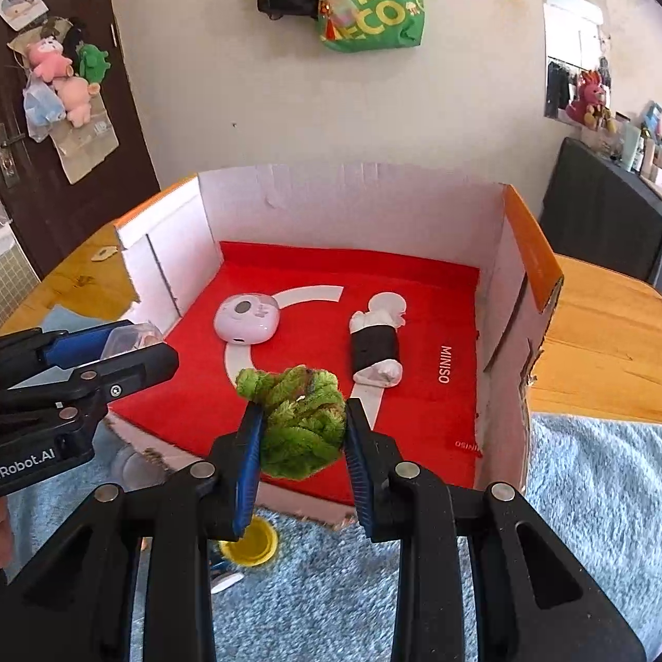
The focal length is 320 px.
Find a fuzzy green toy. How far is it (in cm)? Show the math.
Position in the image: (302, 402)
Edge pixels: (283, 372), (315, 472)
Apparent size = √((315 - 283)² + (472 - 372)²) = 105 px
Actual size ≈ 3.7 cm
Depth = focal length · actual size / apparent size = 320 · 3.7 / 105 = 11.3 cm
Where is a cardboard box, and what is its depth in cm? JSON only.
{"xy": [412, 211], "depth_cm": 23.7}
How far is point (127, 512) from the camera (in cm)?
6.1
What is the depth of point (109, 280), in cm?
38.0
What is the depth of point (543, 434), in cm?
15.7
